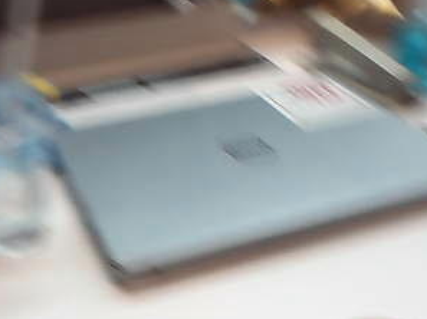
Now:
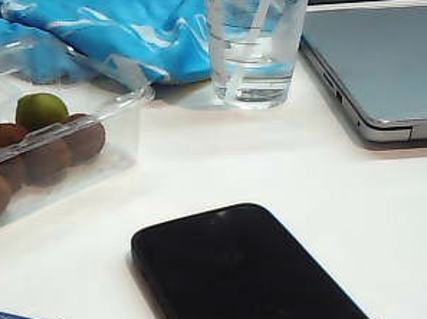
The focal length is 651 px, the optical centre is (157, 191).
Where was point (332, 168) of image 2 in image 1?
[92, 318]
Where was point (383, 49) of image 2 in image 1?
[131, 168]
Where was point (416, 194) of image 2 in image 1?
out of view
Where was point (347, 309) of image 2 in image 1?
out of view
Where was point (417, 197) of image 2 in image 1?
out of view
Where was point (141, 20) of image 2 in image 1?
out of view
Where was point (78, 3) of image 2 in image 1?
out of view
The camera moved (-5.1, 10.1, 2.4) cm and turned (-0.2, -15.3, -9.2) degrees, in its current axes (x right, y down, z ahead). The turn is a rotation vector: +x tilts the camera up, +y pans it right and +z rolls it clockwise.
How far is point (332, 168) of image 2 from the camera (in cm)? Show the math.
In image 1: (92, 318)
Lens distortion: small
Without the rotation = (92, 318) rotated by (0.2, 15.3, 9.2) degrees = (247, 318)
Shift in y = 318 - 168 = 150 px
Pixels from centre = 318 - 191 = 127 px
Depth = (focal length * move down - pixels from centre * move ahead) / shift = (651 * 10.1 - 127 * 2.4) / 150 = (6575.1 - 304.8) / 150 = 6270.3 / 150 = 41.8 cm
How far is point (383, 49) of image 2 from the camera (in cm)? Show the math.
In image 1: (131, 168)
Lens distortion: small
Without the rotation = (131, 168) rotated by (0.2, 15.3, 9.2) degrees = (311, 175)
Shift in y = 175 - 49 = 126 px
Pixels from centre = 175 - 191 = -16 px
Depth = (focal length * move down - pixels from centre * move ahead) / shift = (651 * 10.1 - (-16) * 2.4) / 126 = (6575.1 - (-38.4)) / 126 = 6613.5 / 126 = 52.5 cm
